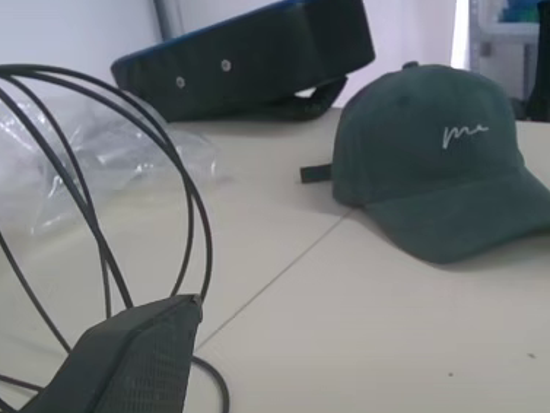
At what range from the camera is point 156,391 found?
3.21 inches

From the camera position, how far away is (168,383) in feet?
0.284

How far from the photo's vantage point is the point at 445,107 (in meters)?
0.482

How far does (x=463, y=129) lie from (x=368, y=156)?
8.3 cm

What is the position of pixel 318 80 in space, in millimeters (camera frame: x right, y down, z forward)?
(57, -156, 735)

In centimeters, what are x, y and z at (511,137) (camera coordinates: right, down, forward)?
(20.7, -6.1, 49.0)

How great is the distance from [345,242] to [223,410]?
0.655ft

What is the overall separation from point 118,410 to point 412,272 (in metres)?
0.360

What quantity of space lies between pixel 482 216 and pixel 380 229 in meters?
0.084

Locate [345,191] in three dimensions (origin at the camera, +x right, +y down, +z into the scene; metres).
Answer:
(0.063, -0.012, 0.509)

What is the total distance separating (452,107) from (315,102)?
32.3 centimetres

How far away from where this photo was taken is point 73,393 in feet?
0.222

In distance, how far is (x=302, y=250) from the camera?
1.512 feet

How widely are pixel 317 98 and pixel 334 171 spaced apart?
0.286m

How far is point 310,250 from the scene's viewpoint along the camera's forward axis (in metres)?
0.459

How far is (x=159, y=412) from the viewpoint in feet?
0.268

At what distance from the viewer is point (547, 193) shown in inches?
17.93

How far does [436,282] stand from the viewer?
39.1 cm
